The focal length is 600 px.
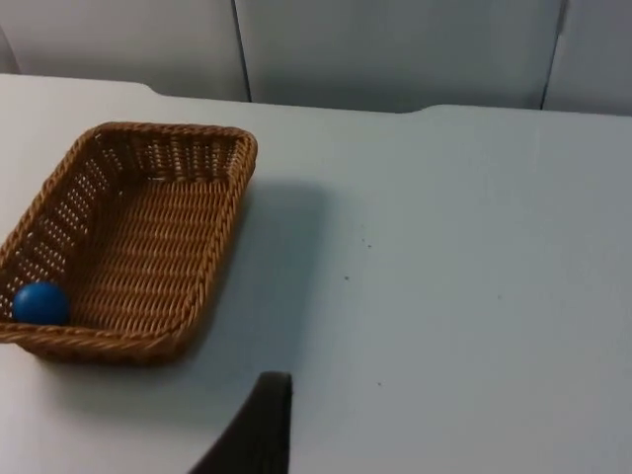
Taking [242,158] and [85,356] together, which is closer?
[85,356]

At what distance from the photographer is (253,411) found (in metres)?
0.098

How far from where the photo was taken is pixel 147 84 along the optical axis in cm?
91.5

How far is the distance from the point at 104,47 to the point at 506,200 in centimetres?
61.8

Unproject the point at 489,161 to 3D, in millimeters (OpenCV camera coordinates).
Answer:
(200, -107, 694)

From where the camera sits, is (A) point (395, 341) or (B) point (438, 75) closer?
(A) point (395, 341)

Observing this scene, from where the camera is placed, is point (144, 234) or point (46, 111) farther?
point (46, 111)

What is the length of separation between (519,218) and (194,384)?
36.2cm

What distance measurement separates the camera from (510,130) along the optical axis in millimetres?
736

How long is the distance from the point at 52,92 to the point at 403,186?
1.760 ft

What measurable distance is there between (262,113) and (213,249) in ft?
1.079

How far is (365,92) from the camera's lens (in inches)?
32.78

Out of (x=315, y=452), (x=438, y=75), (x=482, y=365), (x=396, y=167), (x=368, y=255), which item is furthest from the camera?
(x=438, y=75)

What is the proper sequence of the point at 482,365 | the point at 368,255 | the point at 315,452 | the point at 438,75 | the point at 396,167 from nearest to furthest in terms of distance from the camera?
the point at 315,452 → the point at 482,365 → the point at 368,255 → the point at 396,167 → the point at 438,75

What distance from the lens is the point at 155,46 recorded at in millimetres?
862

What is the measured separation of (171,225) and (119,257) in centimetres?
6.2

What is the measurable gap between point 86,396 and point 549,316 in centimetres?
39.4

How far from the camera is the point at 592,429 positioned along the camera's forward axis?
445mm

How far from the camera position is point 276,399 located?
0.336 feet

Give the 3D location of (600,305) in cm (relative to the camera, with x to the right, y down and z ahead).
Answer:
(24.9, 4.5, 53.0)

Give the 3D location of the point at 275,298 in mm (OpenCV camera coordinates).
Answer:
(-37, 41, 559)

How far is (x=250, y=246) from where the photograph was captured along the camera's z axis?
61.3cm

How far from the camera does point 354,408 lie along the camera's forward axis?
1.541 feet
